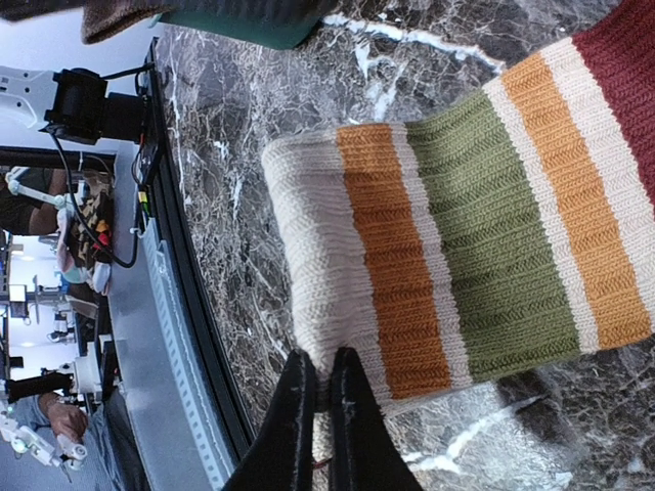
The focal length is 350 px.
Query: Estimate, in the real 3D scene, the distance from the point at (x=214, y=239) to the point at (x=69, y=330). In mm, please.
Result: 3266
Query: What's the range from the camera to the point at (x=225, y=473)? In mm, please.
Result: 244
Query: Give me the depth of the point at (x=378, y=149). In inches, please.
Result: 4.1
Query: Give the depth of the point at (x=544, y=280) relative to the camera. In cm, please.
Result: 7.7
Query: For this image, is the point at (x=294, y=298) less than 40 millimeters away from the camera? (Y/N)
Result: N.
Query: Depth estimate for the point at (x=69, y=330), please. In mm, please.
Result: 2569
